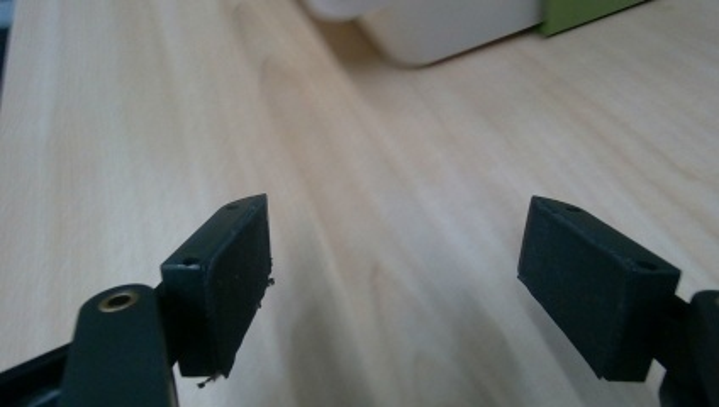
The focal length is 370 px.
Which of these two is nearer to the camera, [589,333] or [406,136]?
[589,333]

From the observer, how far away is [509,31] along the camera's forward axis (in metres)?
0.188

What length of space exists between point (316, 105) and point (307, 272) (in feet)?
0.273

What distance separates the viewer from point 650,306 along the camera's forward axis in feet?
0.214

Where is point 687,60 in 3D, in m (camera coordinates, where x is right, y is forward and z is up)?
(0.166, 0.186, 0.072)

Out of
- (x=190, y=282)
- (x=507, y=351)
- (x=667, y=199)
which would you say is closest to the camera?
(x=190, y=282)

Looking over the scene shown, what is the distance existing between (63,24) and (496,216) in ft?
0.874

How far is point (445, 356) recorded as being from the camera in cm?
11.1

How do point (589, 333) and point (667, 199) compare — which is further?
point (667, 199)

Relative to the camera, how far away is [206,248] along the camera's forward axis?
0.069m

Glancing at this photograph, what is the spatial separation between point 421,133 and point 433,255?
5.9cm

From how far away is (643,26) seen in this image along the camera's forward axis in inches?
8.00

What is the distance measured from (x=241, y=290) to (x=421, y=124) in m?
0.114

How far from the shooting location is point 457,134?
0.160 metres

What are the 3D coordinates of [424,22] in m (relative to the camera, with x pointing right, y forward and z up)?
(0.029, 0.164, 0.080)

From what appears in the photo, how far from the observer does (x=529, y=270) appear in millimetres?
93

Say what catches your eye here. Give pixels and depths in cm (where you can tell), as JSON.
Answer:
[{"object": "white box", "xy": [441, 26], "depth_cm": 16.9}, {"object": "green lid", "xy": [585, 14]}]

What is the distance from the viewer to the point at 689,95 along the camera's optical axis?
171mm
